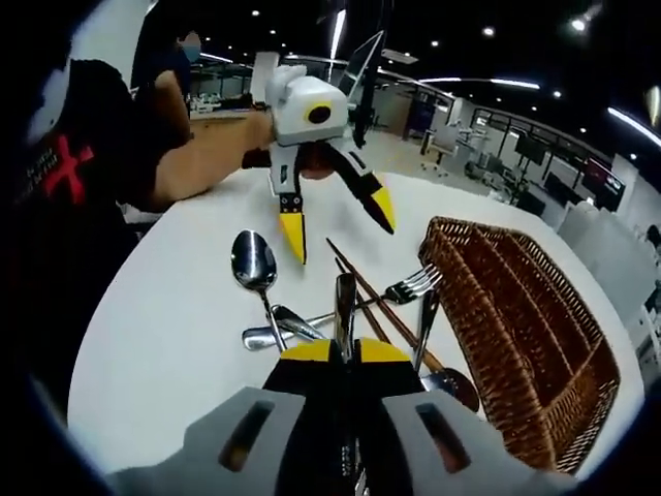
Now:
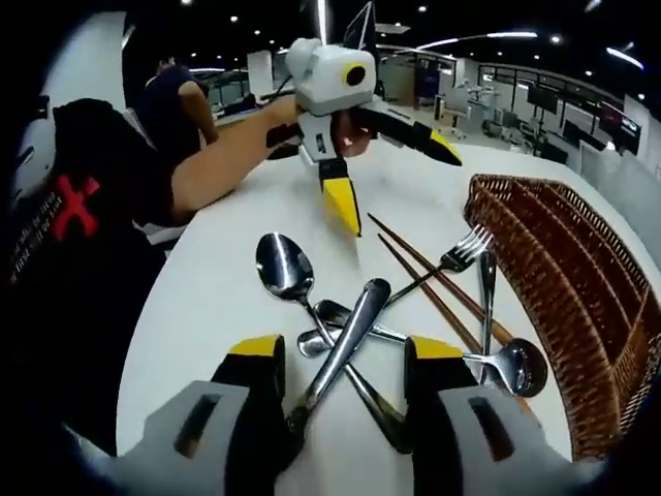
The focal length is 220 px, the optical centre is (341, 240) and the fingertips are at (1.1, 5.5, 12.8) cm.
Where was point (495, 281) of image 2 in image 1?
[434, 317]
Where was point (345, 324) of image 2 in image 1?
[294, 330]
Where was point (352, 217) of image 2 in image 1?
[299, 249]
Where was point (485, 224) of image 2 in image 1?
[436, 264]
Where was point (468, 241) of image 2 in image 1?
[415, 279]
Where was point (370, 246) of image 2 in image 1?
[321, 268]
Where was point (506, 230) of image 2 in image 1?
[454, 272]
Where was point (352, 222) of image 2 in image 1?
[299, 253]
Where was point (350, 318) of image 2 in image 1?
[299, 327]
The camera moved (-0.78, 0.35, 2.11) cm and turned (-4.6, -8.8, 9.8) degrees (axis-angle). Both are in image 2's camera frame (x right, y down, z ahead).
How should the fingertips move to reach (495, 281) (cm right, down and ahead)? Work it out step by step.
In image 1: (434, 317)
Lens distortion: too large to triangulate
Estimated depth: about 15.7 cm
Right of the camera: about 13.6 cm
Down from the camera: about 3.6 cm
Offset = (right, down, depth) - fingertips = (13.6, 3.6, 15.7) - (1.1, 5.5, 12.8) = (12.5, -1.9, 2.9) cm
Would the fingertips close on that exact spot? no
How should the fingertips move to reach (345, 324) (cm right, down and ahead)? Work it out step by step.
In image 1: (294, 330)
Lens distortion: too large to triangulate
Estimated depth: about 13.9 cm
Right of the camera: about 0.3 cm
Down from the camera: about 5.6 cm
Offset = (right, down, depth) - fingertips = (0.3, 5.6, 13.9) - (1.1, 5.5, 12.8) = (-0.8, 0.1, 1.1) cm
Would the fingertips close on that exact spot? maybe
